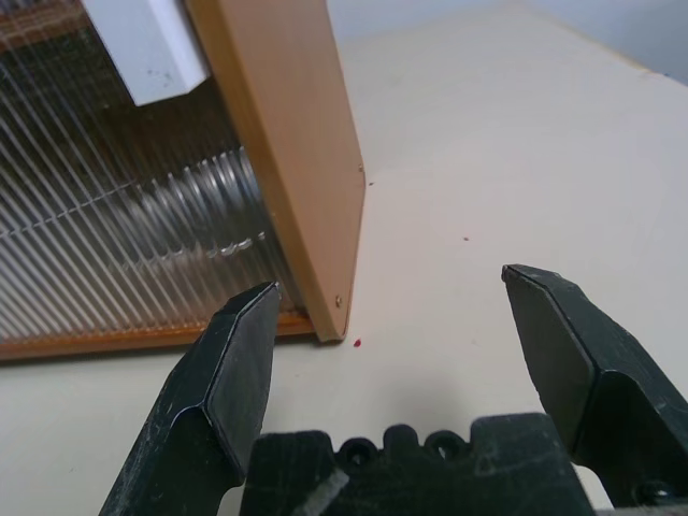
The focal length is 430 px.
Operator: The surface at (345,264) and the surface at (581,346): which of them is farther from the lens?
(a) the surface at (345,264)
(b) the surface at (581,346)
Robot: a
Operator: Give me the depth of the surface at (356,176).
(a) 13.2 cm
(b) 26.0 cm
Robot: b
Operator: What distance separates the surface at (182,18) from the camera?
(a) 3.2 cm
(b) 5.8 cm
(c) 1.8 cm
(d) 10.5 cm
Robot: d
